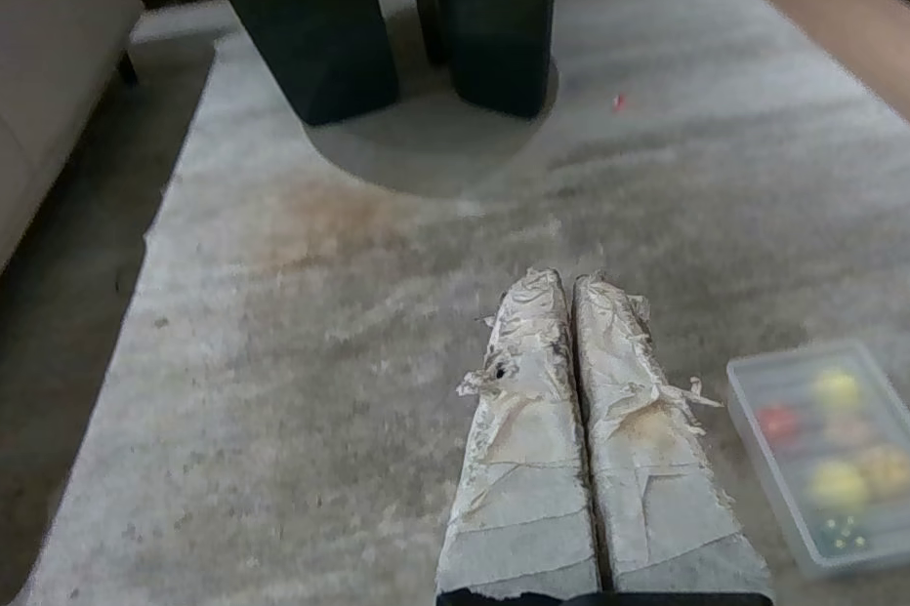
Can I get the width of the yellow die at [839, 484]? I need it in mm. 63
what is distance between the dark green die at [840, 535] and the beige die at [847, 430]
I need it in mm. 135
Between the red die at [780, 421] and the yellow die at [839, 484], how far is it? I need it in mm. 96
